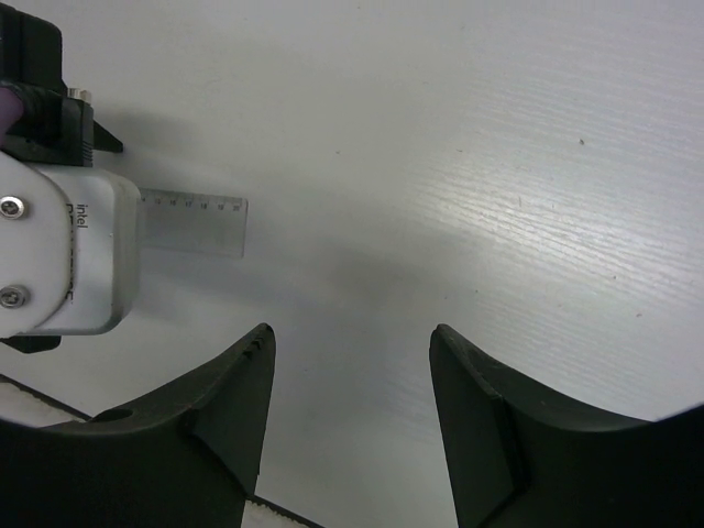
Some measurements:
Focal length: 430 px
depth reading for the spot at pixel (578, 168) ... 20.1 cm.
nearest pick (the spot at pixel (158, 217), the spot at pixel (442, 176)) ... The spot at pixel (442, 176).
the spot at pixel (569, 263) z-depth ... 20.4 cm.
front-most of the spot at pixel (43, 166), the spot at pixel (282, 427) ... The spot at pixel (43, 166).
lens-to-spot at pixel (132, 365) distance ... 25.6 cm.
